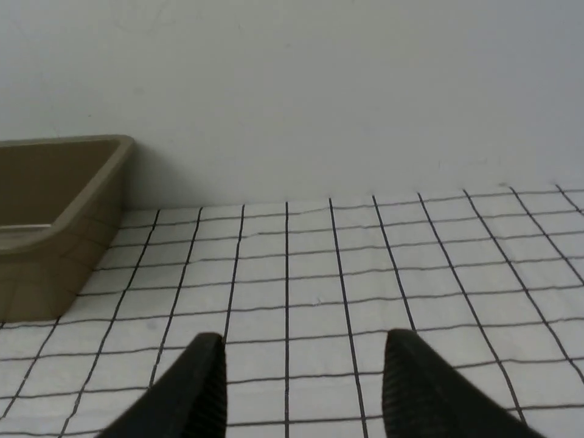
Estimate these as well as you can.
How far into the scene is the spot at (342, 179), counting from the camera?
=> Roughly 0.648 m from the viewpoint.
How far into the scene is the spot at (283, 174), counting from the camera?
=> Roughly 0.643 m from the viewpoint.
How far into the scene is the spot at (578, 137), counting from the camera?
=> Roughly 0.621 m from the viewpoint.
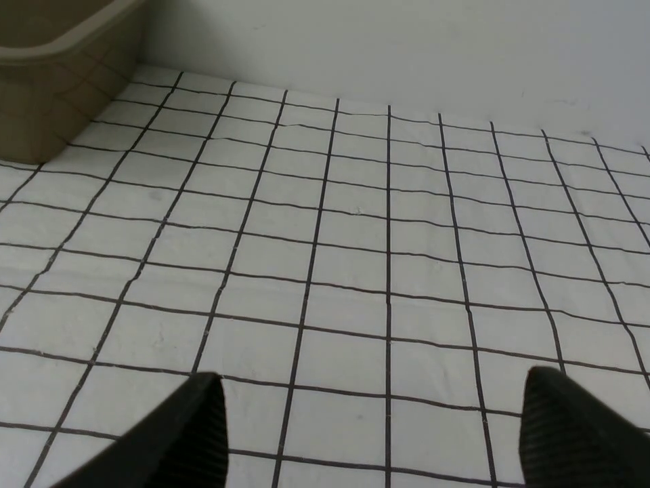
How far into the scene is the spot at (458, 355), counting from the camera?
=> Roughly 0.344 m from the viewpoint.
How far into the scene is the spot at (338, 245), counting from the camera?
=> Roughly 0.418 m from the viewpoint.
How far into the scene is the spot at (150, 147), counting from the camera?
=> Roughly 0.492 m from the viewpoint.
